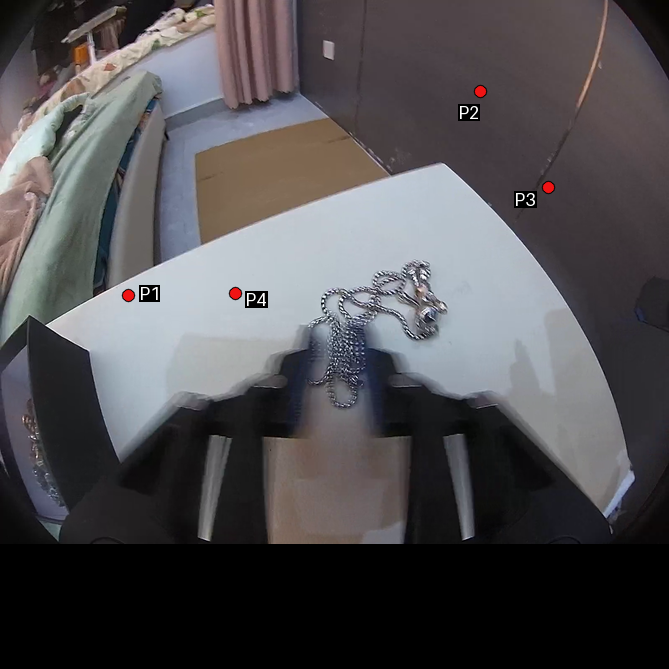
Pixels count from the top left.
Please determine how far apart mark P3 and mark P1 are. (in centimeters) 64.4 centimeters
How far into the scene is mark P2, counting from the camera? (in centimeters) 40.9 centimeters
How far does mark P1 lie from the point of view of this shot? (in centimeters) 13.6 centimeters
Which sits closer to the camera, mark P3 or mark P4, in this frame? mark P4
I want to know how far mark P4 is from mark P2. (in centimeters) 62.4 centimeters
